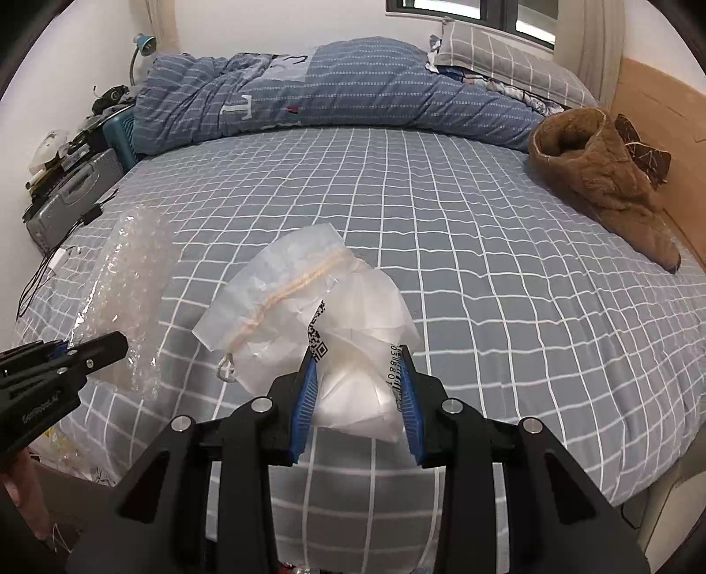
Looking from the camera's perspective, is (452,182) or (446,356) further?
(452,182)

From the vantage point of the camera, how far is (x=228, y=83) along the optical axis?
0.651 meters

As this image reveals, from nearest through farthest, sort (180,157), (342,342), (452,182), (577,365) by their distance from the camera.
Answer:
(342,342) → (577,365) → (452,182) → (180,157)

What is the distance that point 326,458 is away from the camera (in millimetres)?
181

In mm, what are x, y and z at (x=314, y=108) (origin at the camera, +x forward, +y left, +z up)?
(670, 133, 530)

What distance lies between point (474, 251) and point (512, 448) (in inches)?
12.60

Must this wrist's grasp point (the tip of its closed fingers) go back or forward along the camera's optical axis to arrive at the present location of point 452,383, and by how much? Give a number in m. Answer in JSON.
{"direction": "forward", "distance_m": 0.095}

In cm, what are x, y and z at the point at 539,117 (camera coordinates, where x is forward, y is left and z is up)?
(60.8, -58.4, 55.5)

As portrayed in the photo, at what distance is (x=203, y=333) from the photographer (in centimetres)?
11.7

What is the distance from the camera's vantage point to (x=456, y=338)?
25.6cm

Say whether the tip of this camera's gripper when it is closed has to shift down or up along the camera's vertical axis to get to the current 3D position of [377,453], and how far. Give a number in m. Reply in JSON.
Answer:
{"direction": "down", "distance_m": 0.092}

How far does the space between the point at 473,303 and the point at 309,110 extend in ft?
2.380

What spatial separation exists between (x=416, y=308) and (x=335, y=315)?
0.185 m

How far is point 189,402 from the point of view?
21.0cm

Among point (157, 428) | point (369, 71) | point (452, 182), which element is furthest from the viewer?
point (369, 71)

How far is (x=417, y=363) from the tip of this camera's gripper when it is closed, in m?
0.128

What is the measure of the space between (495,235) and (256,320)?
37.1cm

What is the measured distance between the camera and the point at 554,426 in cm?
18.8

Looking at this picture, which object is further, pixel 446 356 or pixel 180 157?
pixel 180 157

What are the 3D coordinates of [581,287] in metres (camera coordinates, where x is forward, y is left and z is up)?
(0.297, -0.320, 0.001)

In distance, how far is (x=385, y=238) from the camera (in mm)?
363

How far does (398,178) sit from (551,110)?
0.681 meters

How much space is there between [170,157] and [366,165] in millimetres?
711

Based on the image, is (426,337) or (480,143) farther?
(480,143)

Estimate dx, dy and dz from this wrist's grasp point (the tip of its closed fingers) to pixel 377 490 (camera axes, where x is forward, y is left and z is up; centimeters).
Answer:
(3.3, -1.2, -11.5)

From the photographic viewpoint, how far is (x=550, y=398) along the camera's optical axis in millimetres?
210

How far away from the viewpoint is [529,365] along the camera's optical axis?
23.6cm
